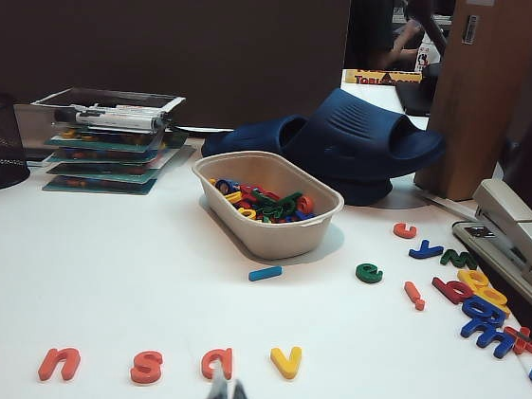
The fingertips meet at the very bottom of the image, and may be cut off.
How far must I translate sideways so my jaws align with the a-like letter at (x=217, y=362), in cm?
3.0 cm to the left
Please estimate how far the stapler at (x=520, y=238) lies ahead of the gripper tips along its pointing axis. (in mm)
approximately 263 mm
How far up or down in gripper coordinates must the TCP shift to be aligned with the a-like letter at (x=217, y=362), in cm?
15.5 cm down
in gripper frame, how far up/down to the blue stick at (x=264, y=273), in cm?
15.7 cm down
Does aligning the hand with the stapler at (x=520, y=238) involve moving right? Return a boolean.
true
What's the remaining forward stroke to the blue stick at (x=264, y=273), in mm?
approximately 245 mm
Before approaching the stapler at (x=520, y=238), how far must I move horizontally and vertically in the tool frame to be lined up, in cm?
22.5 cm to the right / 12.8 cm down
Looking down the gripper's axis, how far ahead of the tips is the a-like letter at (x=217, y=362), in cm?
approximately 14.2 cm
